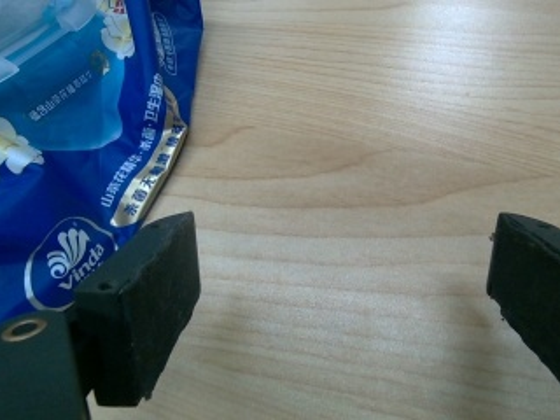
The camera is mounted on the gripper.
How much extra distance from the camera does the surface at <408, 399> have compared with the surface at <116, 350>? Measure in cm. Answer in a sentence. The front-to-back separation from the surface at <116, 350> back to the surface at <408, 399> is 3 cm.
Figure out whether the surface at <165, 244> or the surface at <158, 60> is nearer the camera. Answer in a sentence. Between the surface at <158, 60> and the surface at <165, 244>, the one that comes first in depth is the surface at <165, 244>.
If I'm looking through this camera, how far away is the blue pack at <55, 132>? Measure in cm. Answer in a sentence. The camera sees the blue pack at <55, 132> at a depth of 13 cm.
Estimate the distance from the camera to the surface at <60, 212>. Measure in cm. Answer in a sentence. Seen from the camera, the surface at <60, 212> lies at a depth of 11 cm.
